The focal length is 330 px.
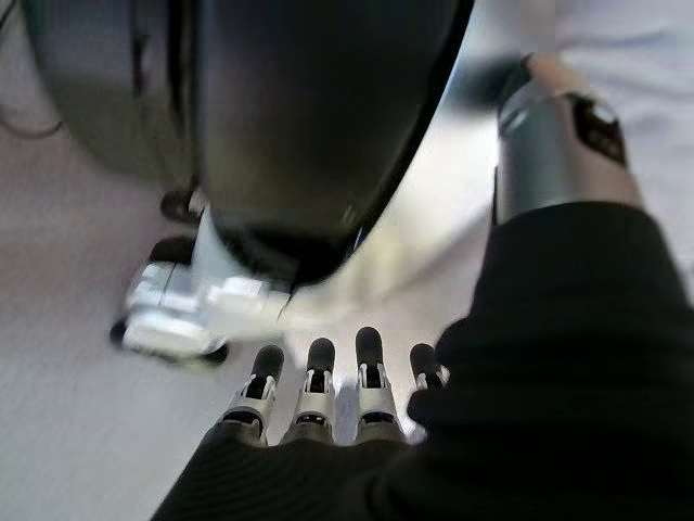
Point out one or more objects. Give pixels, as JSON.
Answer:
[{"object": "pale floor", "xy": [65, 358]}]

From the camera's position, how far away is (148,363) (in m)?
0.535
